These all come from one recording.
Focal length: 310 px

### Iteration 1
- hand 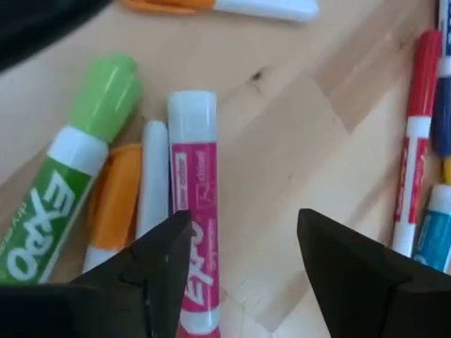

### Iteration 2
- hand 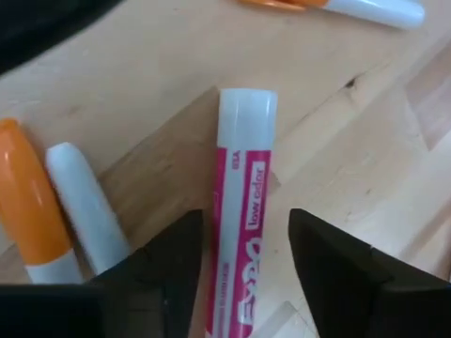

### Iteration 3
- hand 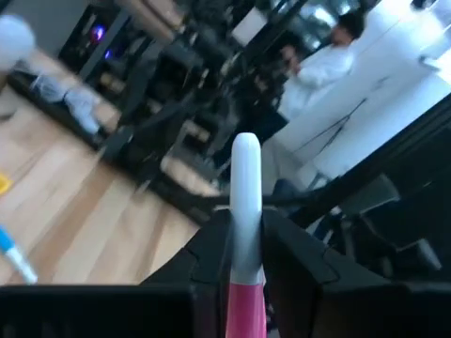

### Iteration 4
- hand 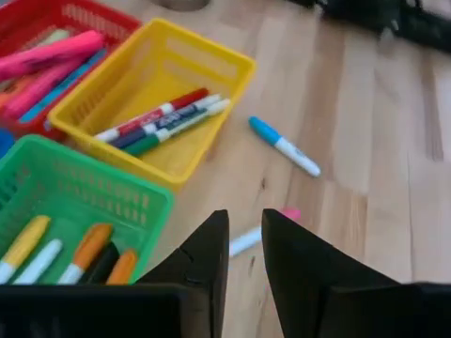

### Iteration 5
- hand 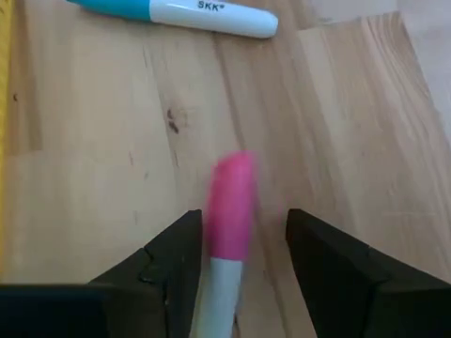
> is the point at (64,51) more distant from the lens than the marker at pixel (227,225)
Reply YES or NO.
YES
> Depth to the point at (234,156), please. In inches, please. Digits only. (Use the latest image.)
4.5
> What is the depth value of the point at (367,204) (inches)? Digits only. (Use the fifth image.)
4.3
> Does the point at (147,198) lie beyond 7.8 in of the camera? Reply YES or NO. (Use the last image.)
NO
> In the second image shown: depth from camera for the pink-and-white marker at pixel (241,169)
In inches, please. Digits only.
3.3
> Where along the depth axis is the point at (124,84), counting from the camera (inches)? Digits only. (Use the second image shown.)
3.2
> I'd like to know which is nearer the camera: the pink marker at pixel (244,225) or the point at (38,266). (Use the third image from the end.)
pink marker at pixel (244,225)
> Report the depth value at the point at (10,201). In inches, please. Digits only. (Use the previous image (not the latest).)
8.0
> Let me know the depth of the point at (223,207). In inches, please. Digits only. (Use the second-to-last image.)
10.5
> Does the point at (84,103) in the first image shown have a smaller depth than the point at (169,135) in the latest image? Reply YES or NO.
YES
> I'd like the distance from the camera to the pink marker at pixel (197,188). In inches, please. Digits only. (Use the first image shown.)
4.4
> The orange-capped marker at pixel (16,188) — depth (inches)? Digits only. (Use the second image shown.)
2.8
